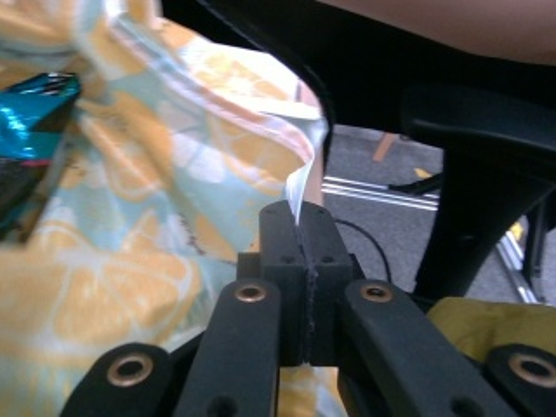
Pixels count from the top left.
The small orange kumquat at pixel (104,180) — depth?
The camera can't see the small orange kumquat from here.
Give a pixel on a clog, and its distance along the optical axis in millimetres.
I don't see the clog anywhere in the frame.
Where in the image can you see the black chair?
(496,148)
